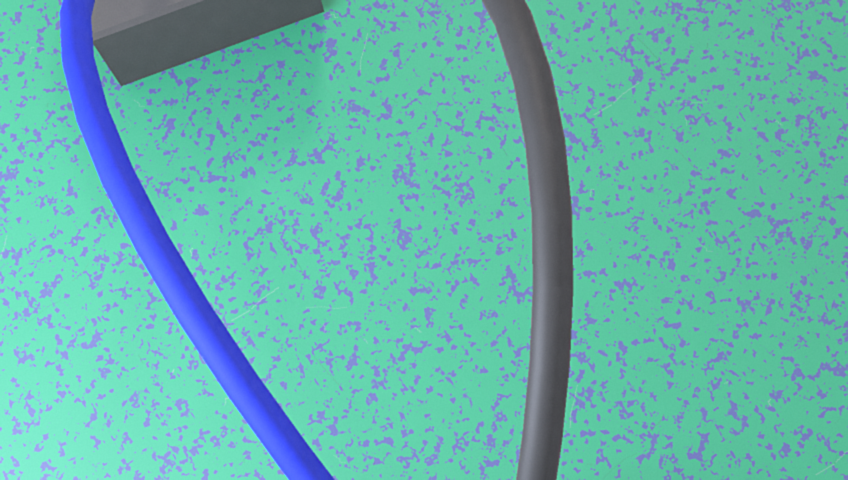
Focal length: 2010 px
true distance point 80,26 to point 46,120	8.6 inches
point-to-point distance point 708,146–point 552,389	12.5 inches
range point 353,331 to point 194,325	10.2 inches
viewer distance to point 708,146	31.3 inches
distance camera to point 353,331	30.9 inches
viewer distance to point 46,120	31.8 inches
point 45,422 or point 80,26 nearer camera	point 80,26
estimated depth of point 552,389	19.6 inches
